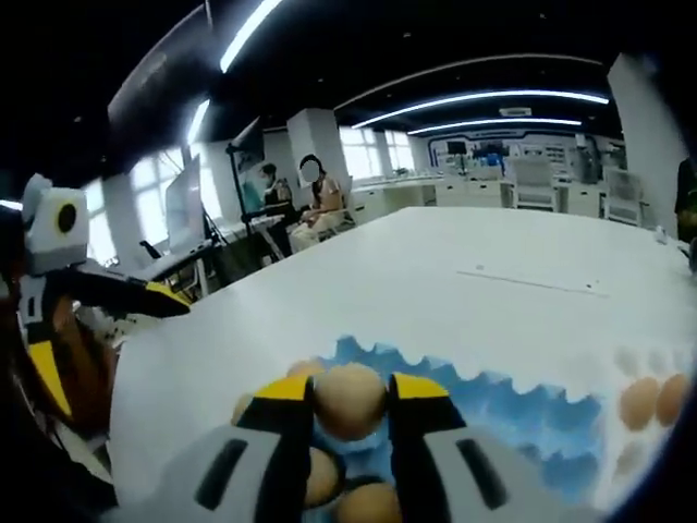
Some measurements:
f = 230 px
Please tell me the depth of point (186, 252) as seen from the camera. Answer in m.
0.474 metres
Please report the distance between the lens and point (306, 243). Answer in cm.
204.4 centimetres
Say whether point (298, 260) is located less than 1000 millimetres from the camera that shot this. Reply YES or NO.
YES
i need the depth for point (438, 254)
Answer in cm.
43.7 centimetres
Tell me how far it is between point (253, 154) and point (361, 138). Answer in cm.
466.1 centimetres
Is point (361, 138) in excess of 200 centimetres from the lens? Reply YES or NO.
YES
